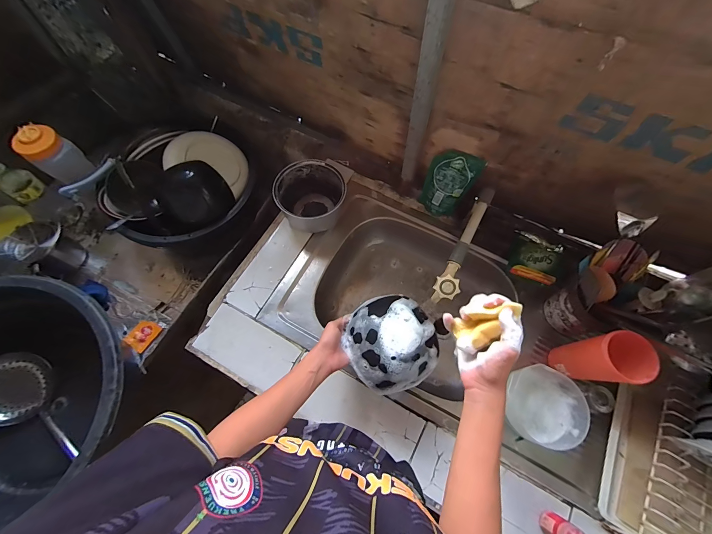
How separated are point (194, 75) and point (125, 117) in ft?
1.284

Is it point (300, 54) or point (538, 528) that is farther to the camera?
point (300, 54)

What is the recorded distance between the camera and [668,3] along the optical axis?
346 mm

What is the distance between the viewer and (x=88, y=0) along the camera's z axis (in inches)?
35.73

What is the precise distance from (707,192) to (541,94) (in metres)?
0.349

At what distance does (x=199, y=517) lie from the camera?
0.230 m

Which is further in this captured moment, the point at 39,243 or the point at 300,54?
the point at 39,243

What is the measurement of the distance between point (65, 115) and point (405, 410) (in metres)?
1.458

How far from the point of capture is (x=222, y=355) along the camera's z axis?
2.261 feet

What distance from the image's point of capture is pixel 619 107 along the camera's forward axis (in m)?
0.461

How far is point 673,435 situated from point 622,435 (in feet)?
0.254

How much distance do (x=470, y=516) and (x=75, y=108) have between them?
1589 mm

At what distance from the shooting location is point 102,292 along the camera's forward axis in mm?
904

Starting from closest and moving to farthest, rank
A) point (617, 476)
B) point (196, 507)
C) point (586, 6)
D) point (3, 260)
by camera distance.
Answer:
point (196, 507) → point (586, 6) → point (617, 476) → point (3, 260)

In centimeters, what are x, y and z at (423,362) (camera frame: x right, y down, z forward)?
(12.3, 17.3, 55.0)

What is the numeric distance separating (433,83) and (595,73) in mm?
244

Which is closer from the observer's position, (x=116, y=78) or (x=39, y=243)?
(x=39, y=243)

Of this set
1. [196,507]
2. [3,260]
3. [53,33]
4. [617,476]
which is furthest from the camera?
[53,33]

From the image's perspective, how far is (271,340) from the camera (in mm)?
699

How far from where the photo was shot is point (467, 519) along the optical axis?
1.181 ft

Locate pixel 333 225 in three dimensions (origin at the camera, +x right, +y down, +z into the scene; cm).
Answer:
(-6.0, -11.3, 82.4)

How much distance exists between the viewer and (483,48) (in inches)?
18.85

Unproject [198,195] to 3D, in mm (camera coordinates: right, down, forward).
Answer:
(-409, -186, 786)
